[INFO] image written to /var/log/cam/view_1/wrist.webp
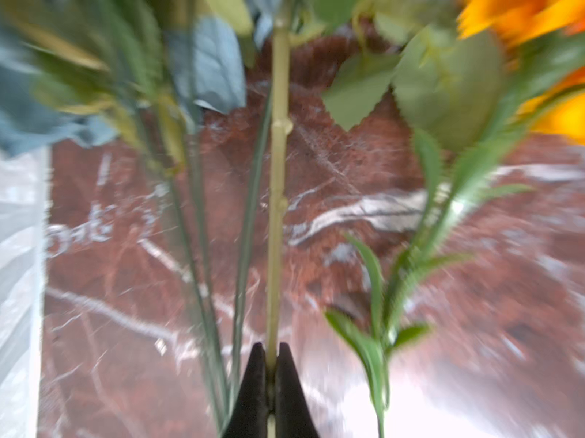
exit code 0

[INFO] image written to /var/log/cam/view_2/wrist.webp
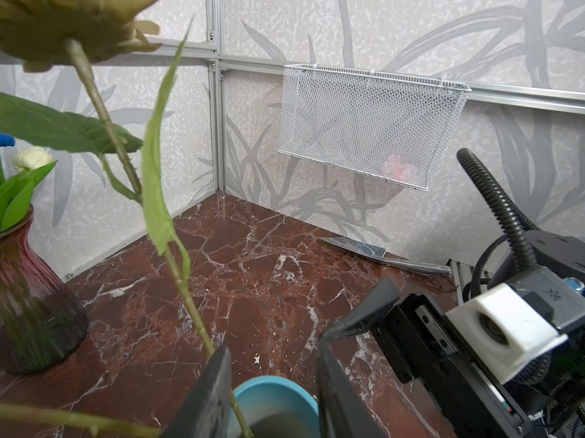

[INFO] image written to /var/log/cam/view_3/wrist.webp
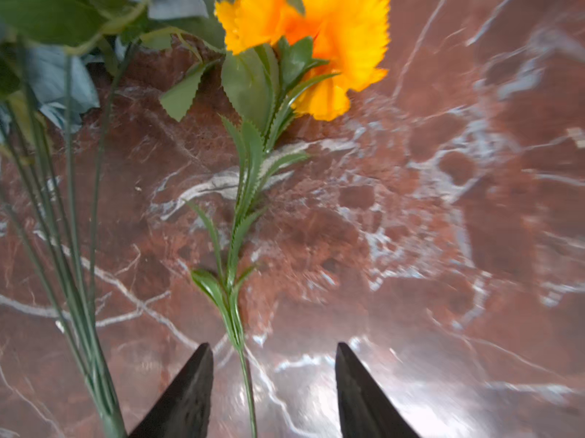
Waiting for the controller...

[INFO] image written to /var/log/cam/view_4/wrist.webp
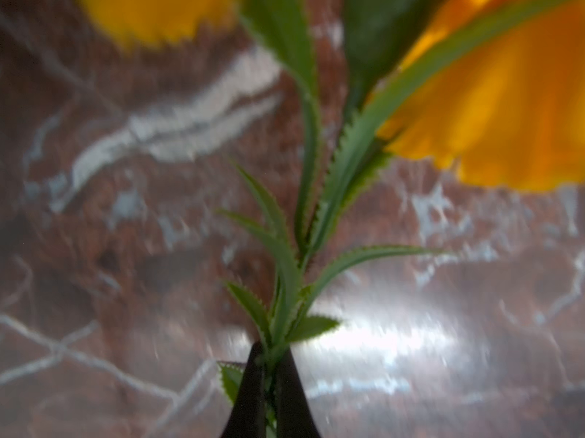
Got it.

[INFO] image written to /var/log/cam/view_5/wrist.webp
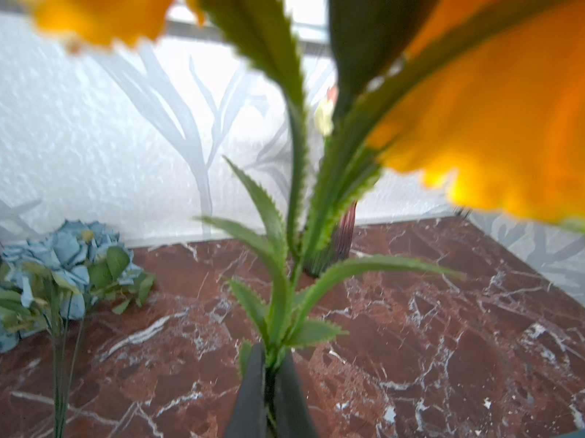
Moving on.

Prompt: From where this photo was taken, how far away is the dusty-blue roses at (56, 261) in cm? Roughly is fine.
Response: 29 cm

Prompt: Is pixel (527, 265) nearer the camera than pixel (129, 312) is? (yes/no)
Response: no

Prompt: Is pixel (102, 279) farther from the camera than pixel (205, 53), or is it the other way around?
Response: pixel (205, 53)

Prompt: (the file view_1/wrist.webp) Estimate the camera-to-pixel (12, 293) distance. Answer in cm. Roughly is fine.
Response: 21 cm

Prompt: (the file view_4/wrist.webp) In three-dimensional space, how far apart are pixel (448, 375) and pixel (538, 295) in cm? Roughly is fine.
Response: 4 cm

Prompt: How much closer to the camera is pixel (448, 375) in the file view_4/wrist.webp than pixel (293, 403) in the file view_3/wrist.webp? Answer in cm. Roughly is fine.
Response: 5 cm

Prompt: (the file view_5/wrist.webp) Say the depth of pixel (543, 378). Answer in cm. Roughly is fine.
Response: 44 cm

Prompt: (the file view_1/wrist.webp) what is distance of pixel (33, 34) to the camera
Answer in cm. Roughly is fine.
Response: 6 cm

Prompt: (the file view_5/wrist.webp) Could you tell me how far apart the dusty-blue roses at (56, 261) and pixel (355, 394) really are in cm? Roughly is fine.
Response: 44 cm

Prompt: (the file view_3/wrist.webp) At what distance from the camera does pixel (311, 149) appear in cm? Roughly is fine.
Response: 14 cm

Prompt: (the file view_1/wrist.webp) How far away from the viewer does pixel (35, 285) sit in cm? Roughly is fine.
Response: 22 cm

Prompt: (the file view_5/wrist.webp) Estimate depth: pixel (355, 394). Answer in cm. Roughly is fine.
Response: 36 cm

